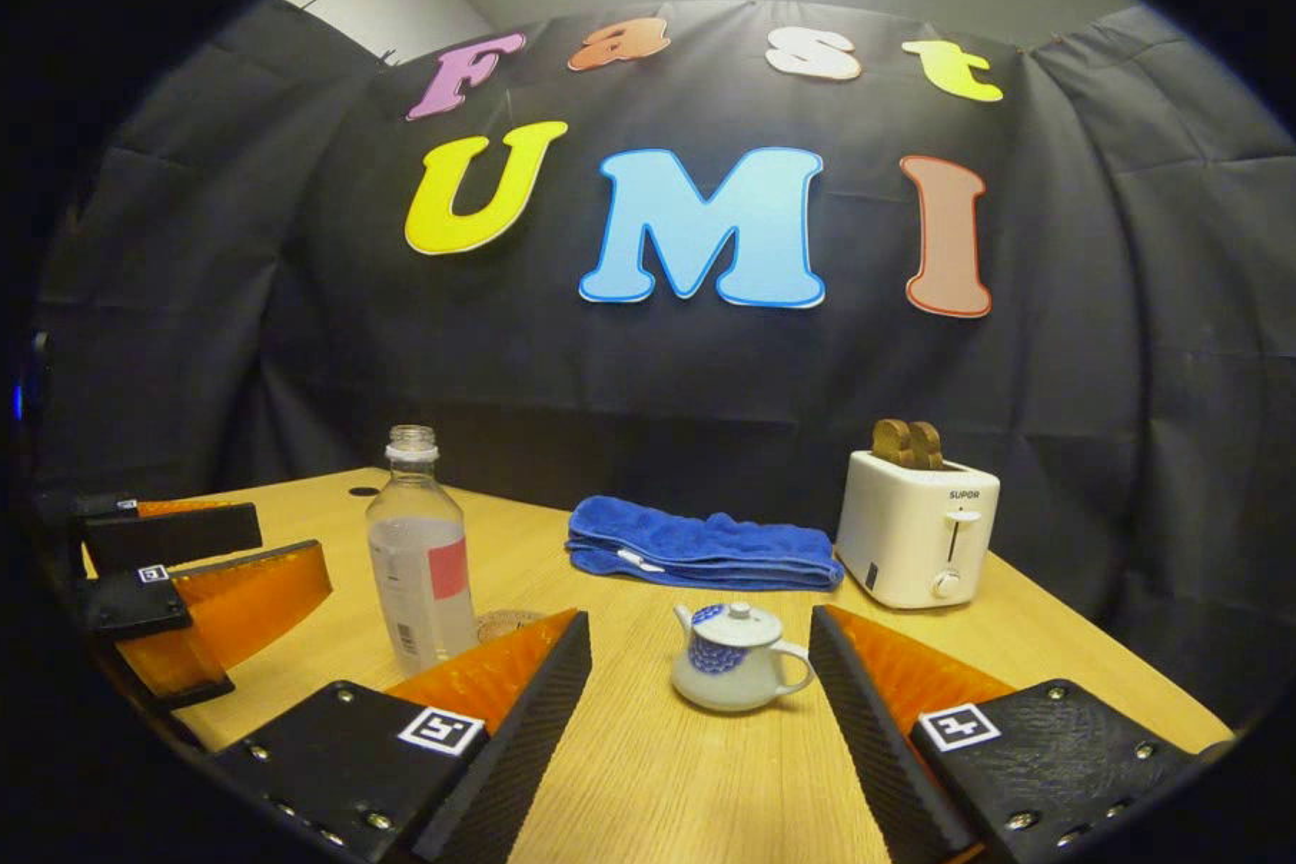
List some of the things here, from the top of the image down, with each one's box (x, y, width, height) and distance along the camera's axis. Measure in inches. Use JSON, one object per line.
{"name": "yellow letter U", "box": [405, 122, 163, 133], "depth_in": 25.0}
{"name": "blue letter M", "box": [579, 147, 245, 161], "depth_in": 24.1}
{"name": "clear plastic bottle", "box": [366, 425, 110, 252], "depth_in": 7.4}
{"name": "white toaster", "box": [835, 451, 165, 157], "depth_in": 15.9}
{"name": "blue towel", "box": [566, 496, 277, 95], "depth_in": 20.2}
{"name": "white and blue teapot", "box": [672, 602, 142, 110], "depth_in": 9.5}
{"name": "round woven coaster", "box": [476, 609, 66, 35], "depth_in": 12.4}

